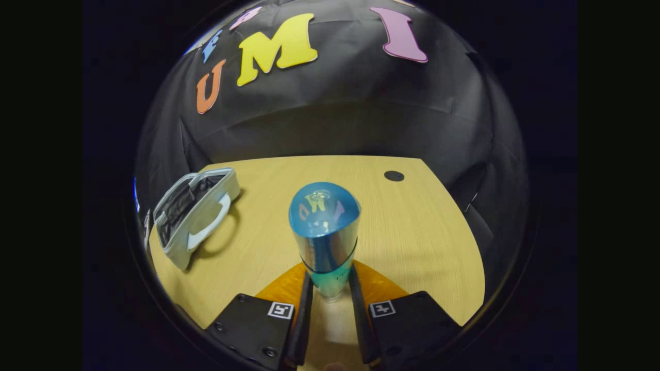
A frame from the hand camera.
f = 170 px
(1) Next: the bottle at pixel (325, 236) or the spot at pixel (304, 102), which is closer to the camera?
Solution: bottle at pixel (325, 236)
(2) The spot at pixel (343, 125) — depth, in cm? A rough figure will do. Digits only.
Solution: 55
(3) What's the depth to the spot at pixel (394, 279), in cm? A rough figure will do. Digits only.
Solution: 20
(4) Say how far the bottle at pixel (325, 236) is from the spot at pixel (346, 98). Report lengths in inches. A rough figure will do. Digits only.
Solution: 23
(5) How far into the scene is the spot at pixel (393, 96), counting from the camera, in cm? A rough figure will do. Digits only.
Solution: 44
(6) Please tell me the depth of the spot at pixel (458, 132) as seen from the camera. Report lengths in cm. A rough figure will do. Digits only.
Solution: 46
